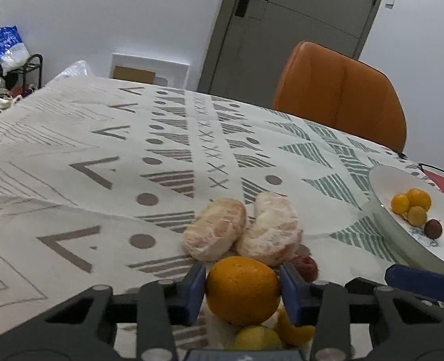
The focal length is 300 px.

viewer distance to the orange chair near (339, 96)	81 centimeters
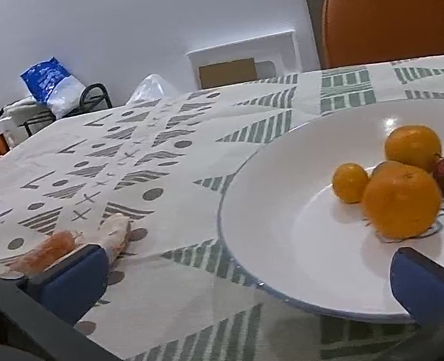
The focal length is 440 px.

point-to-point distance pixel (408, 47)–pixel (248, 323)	62 centimeters
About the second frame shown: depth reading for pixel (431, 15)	67 centimeters
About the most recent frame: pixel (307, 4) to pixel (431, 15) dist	101 centimeters
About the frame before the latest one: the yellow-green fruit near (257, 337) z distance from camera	13 centimeters
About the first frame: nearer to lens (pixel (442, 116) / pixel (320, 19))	Pixel (442, 116)
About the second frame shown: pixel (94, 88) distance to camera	200 centimeters
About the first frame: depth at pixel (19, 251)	16 centimeters
